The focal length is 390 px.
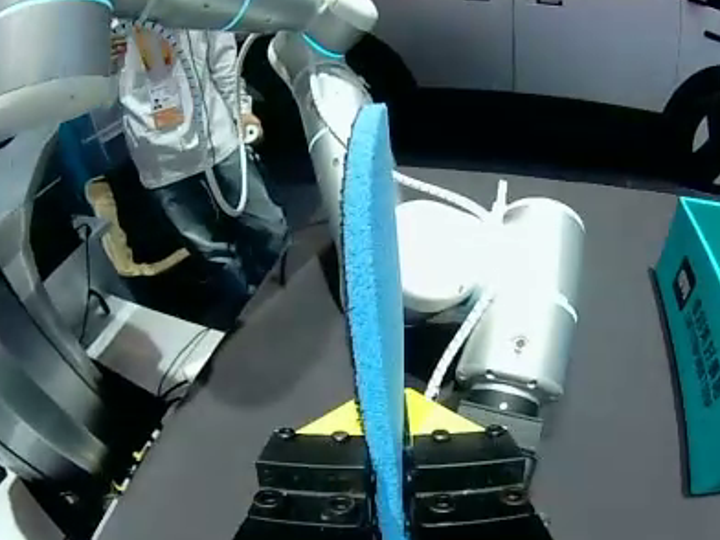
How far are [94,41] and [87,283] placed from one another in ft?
3.135

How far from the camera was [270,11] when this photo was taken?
0.368 meters

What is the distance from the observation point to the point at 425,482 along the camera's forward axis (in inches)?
3.06

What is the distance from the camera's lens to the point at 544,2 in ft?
5.413

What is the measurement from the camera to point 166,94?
102.4 cm

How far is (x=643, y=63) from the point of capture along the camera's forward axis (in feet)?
5.255

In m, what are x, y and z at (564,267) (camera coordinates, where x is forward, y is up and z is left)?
(0.312, 0.001, -0.180)

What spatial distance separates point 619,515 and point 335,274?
1.686 feet

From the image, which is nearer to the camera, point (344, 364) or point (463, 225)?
point (463, 225)

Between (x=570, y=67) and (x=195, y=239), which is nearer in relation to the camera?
(x=195, y=239)

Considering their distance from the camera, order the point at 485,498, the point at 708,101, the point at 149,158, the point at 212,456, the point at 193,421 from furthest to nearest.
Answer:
the point at 708,101, the point at 149,158, the point at 193,421, the point at 212,456, the point at 485,498

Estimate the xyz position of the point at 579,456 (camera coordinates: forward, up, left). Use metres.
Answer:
(0.327, -0.199, -0.224)

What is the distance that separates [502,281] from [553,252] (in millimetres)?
57

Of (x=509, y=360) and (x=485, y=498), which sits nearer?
(x=485, y=498)

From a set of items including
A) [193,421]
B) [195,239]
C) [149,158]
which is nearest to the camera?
[193,421]

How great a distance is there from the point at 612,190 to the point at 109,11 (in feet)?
2.862

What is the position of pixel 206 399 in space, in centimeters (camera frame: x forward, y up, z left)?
(46.4, -16.9, 20.2)

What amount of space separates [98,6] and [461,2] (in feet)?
7.482

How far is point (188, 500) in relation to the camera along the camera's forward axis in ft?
1.165

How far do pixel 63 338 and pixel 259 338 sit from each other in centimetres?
45.8

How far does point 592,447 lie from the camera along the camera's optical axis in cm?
32.9

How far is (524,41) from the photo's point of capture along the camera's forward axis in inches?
73.21

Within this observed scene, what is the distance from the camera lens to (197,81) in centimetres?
106.6
